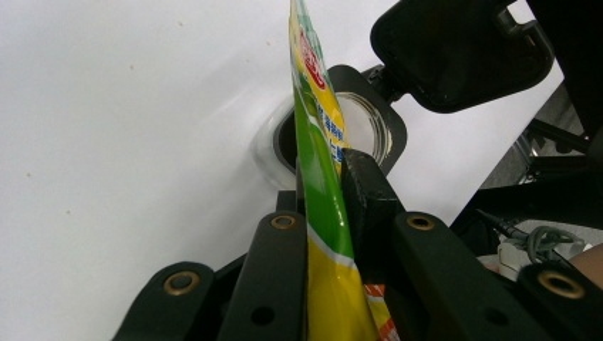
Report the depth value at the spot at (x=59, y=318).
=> Roughly 205 mm.
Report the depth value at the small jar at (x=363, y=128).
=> Roughly 205 mm.
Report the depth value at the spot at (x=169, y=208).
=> Roughly 229 mm.
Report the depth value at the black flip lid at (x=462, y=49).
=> Roughly 155 mm.
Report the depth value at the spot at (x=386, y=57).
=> Roughly 185 mm.
